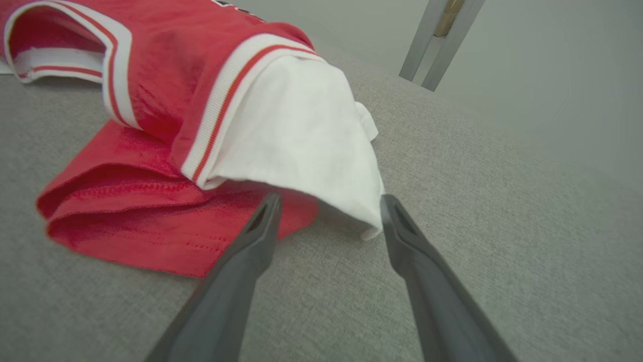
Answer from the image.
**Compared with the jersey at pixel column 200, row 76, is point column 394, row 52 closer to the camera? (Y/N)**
N

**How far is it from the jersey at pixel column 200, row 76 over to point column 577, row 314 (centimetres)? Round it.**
About 25 cm

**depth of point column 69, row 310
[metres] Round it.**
About 0.10 m

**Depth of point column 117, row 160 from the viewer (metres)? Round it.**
About 0.12 m

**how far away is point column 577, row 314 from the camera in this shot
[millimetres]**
About 135 mm

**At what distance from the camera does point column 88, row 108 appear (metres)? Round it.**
About 0.17 m

